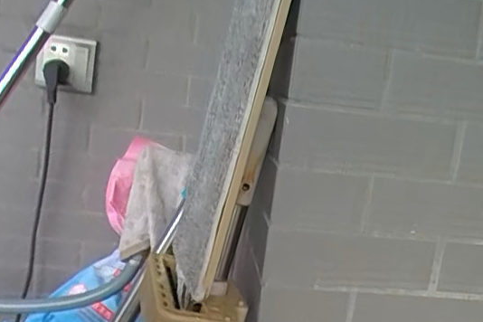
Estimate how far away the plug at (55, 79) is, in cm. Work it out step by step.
Edges: (48, 61), (54, 103)
Real span: about 6.2 cm
Apparent span = sqrt((54 - 48)^2 + (103 - 61)^2) = 42 px
Focal length: about 530 px
Distance from the camera = focal length * real span / apparent span = 530 * 6.2 / 42 = 78.2 cm
